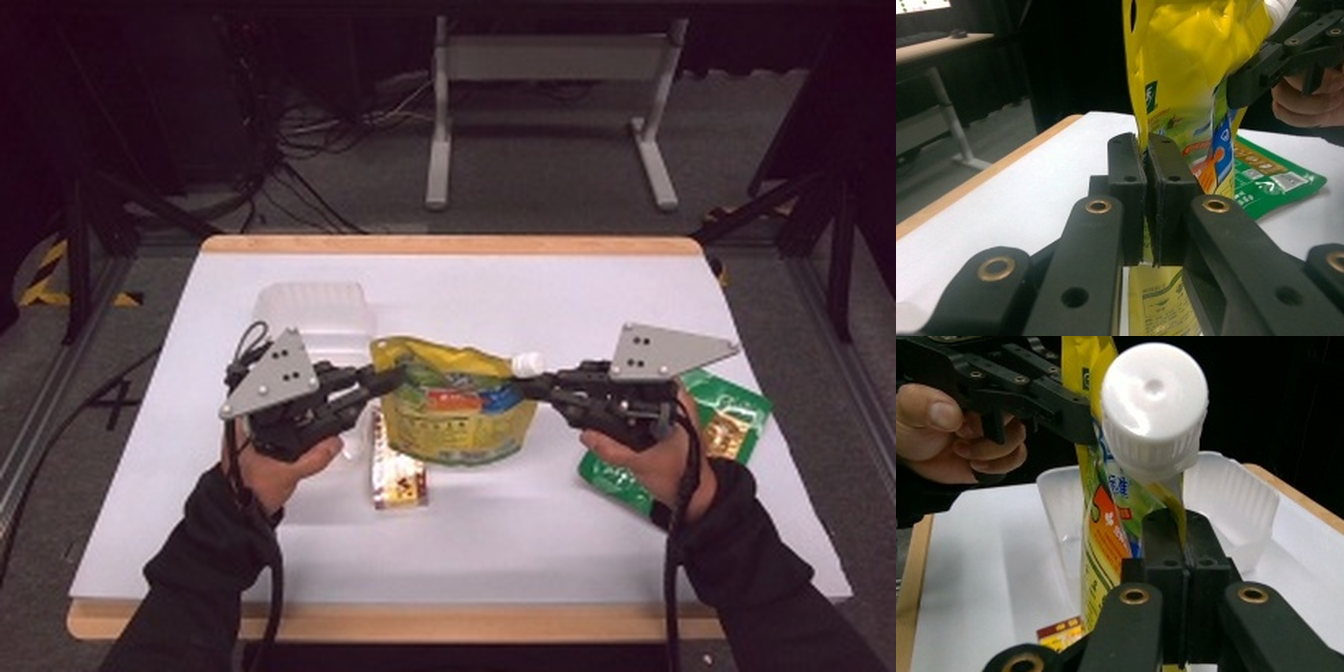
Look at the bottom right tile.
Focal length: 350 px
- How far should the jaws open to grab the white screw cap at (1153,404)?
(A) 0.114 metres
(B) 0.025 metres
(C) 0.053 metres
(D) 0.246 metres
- B
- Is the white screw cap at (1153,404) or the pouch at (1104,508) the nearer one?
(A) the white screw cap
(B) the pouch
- A
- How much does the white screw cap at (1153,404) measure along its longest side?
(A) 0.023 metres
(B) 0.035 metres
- B
